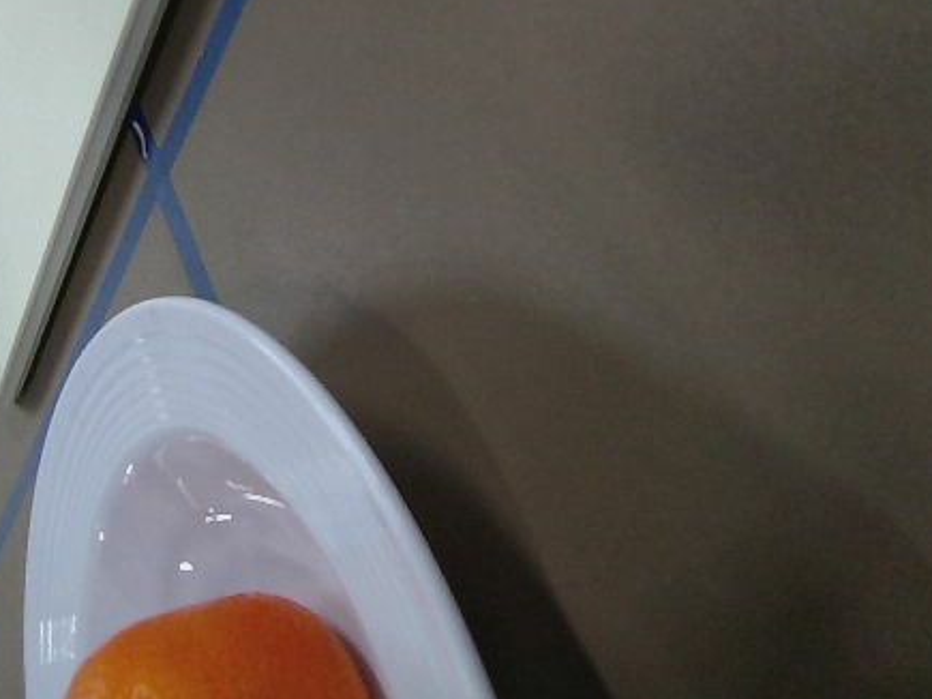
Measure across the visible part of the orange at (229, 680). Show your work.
True size: about 5.7 cm
Edge pixels: (73, 680), (363, 680)
Size in pixels = 363 - 73 = 290 px
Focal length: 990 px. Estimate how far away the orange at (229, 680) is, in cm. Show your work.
Distance = focal length * true size / size in pixels = 990 * 5.7 / 290 = 19.5 cm
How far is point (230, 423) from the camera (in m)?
0.195
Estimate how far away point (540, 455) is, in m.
0.171
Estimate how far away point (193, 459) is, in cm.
22.6
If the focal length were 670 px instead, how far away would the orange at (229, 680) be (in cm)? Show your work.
Distance = focal length * true size / size in pixels = 670 * 5.7 / 290 = 13.2 cm
